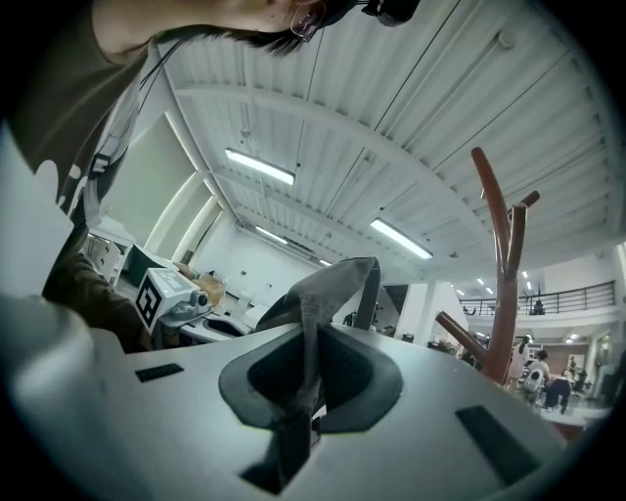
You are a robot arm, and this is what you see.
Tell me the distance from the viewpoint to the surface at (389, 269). Depth: 383.4 cm.
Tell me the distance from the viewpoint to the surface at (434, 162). Depth: 111.7 cm.
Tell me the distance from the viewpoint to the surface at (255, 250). Depth: 515.6 cm.
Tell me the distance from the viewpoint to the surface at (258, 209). Depth: 424.4 cm.
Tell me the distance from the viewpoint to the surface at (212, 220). Depth: 418.6 cm.
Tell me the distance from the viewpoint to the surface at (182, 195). Depth: 247.5 cm.
